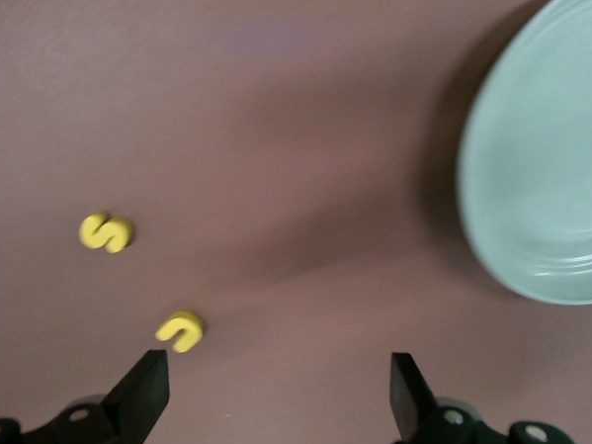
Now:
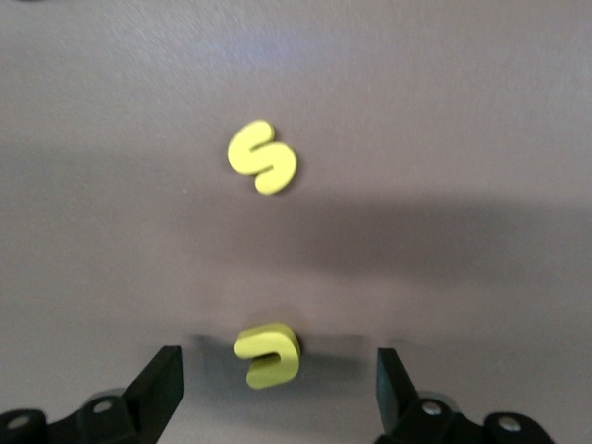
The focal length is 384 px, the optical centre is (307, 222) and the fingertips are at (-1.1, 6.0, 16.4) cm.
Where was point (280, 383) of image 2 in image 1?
[194, 345]
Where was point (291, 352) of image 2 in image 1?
[191, 325]
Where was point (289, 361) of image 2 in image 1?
[194, 330]
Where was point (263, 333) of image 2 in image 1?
[171, 321]
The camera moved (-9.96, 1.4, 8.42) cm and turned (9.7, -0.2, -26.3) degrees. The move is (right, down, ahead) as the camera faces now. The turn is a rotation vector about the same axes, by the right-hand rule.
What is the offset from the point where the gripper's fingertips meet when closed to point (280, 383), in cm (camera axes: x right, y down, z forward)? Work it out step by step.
In image 1: (194, 345)
Lens distortion: small
Without the rotation = (194, 345) rotated by (-9.7, 0.2, 26.3) degrees = (128, 350)
Shift in x = 128 − 280 = -152 px
Pixels from centre = 128 − 307 = -179 px
Depth = (focal length × move right − pixels from centre × move ahead) ÷ shift = (384 × (-9.96) − (-179) × 8.42) ÷ (-152) = (-3824.64 − (-1507.18)) ÷ (-152) = -2317.46 ÷ (-152) = 15.2 cm
Right of the camera = (x − centre x) × depth ÷ focal length = (280 − 307) × 15.2 ÷ 384 = -1.1 cm
Down from the camera = (y − centre y) × depth ÷ focal length = (383 − 222) × 15.2 ÷ 384 = 6.4 cm
From the fingertips = (right, down, depth) − fingertips = (-1.1, 6.4, 15.2) − (-1.1, 6.0, 16.4) = (0.0, 0.4, -1.2) cm
Between the fingers? yes
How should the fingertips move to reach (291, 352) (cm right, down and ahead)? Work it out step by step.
In image 1: (191, 325)
Lens distortion: small
Without the rotation = (191, 325) rotated by (-9.7, 0.2, 26.3) degrees = (137, 329)
Shift in x = 137 − 291 = -154 px
Pixels from centre = 137 − 307 = -170 px
Depth = (focal length × move right − pixels from centre × move ahead) ÷ shift = (384 × (-9.96) − (-170) × 8.42) ÷ (-154) = (-3824.64 − (-1431.4)) ÷ (-154) = -2393.24 ÷ (-154) = 15.5 cm
Right of the camera = (x − centre x) × depth ÷ focal length = (291 − 307) × 15.5 ÷ 384 = -0.6 cm
Down from the camera = (y − centre y) × depth ÷ focal length = (352 − 222) × 15.5 ÷ 384 = 5.2 cm
From the fingertips = (right, down, depth) − fingertips = (-0.6, 5.2, 15.5) − (-1.1, 6.0, 16.4) = (0.5, -0.8, -0.9) cm
Between the fingers? yes
